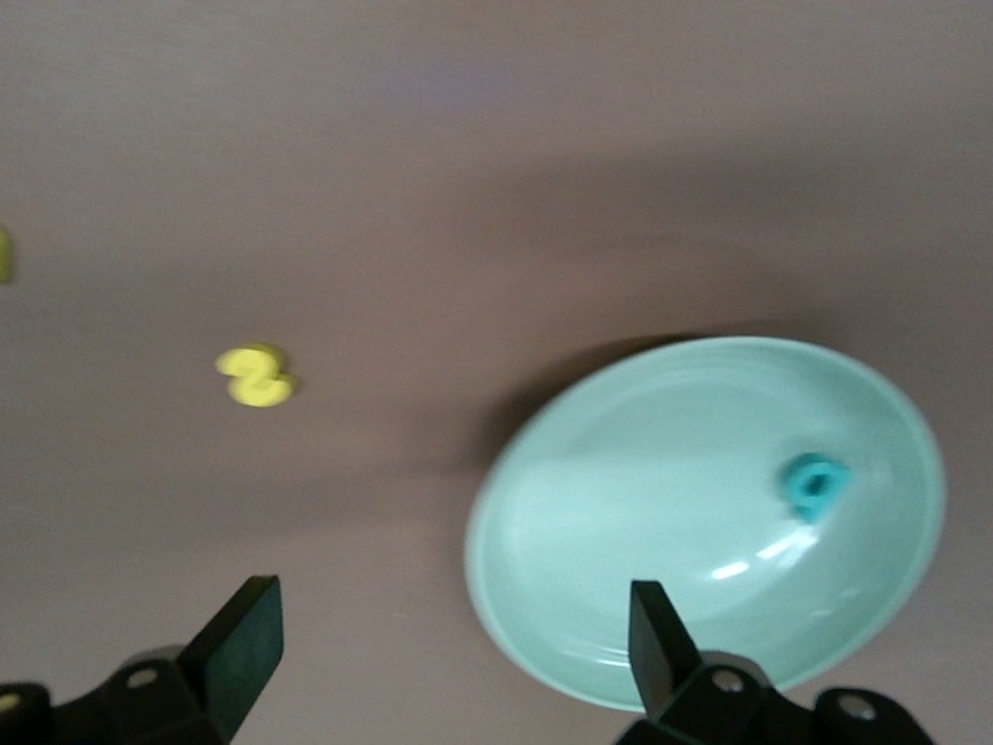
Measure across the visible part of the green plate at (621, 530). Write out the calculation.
Physical size: about 19.8 cm
Edge pixels: (464, 557), (944, 483)
Size in the image = sqrt((944 - 464)^2 + (557 - 483)^2) = 486 px
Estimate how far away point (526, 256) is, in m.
0.226
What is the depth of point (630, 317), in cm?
23.8
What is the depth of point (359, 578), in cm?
28.8
